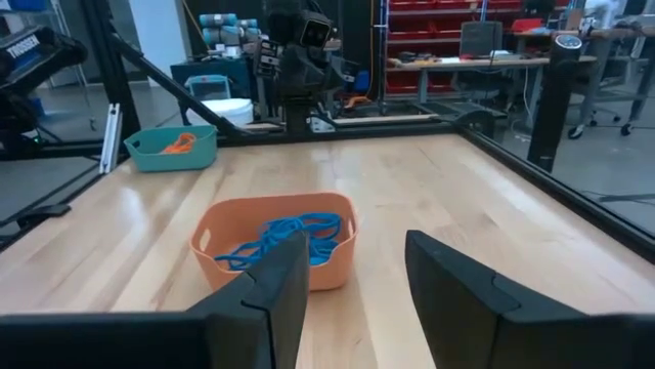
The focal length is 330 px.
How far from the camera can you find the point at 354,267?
351 millimetres

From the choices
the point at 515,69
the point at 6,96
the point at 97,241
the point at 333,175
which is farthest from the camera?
the point at 515,69

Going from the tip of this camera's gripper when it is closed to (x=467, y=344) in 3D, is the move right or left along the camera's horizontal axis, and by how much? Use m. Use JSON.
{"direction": "right", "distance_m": 0.018}

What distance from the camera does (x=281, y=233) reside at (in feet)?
1.113

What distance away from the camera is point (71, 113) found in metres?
4.000

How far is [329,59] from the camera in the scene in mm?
556

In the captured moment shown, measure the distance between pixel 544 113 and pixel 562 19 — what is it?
7.187 feet

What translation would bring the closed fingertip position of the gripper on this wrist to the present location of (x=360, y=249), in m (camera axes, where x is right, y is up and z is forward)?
(0.024, -0.053, 0.270)

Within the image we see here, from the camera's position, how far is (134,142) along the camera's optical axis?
0.634 metres

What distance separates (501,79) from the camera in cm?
330.2

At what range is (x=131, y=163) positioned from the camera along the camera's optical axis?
2.180 feet

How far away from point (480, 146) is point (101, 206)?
0.675m

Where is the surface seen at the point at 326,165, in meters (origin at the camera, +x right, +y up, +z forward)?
(-0.006, 0.038, 0.612)

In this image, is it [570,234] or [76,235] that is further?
[76,235]

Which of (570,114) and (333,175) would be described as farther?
(570,114)

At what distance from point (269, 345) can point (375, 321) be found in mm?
246

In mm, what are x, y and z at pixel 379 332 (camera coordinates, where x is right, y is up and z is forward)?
(40, -120, 274)

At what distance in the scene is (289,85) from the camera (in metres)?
0.520

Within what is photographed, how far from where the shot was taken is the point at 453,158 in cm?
61.9

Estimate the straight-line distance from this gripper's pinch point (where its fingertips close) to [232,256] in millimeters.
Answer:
249

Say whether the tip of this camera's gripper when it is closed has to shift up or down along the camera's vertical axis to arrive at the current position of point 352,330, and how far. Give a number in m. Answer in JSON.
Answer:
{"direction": "down", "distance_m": 0.101}

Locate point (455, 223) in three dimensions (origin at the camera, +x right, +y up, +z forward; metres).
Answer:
(0.158, -0.047, 0.418)

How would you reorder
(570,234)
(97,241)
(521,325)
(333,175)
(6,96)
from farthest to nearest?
(6,96) > (333,175) > (97,241) > (570,234) > (521,325)

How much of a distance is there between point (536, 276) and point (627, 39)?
4.186m

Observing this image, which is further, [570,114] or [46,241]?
[570,114]

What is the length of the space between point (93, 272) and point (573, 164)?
304.0 cm

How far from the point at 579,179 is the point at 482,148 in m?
2.171
